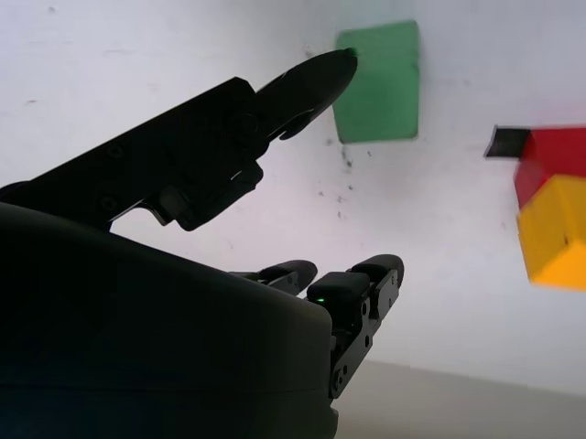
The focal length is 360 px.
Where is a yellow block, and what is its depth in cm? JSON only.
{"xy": [552, 219], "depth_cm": 20.3}
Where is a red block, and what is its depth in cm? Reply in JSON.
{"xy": [552, 151], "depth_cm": 22.9}
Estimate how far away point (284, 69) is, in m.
0.247
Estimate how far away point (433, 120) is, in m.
0.256
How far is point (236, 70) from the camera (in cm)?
25.7
